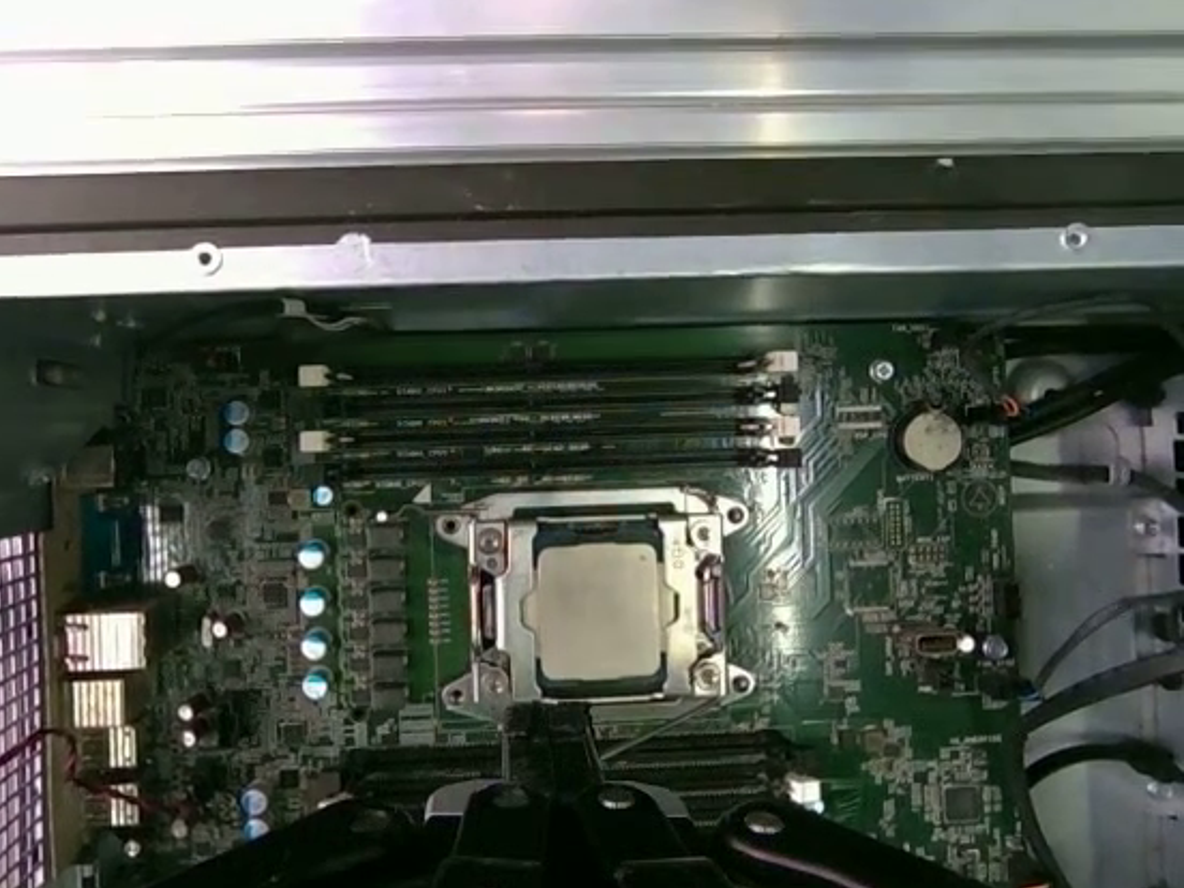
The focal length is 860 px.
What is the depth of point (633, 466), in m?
0.280
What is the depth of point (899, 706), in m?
0.283
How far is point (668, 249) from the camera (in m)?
0.133
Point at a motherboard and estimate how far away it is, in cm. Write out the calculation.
Location: (365, 539)
Edges: (73, 610), (1017, 603)
Apparent size = sqrt((1017 - 73)^2 + (610 - 603)^2) = 944 px
True size: about 30.0 cm
Depth = focal length * true size / apparent size = 860 * 30.0 / 944 = 27.3 cm
